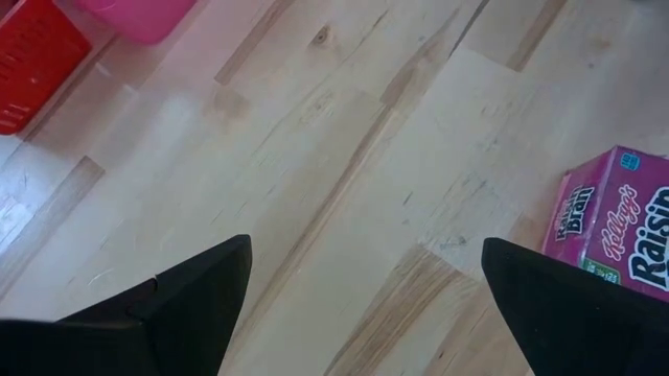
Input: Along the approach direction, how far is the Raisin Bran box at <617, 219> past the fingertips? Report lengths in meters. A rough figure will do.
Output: roughly 0.04 m
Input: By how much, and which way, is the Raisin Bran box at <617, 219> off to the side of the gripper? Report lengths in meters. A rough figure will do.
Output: 0.12 m right
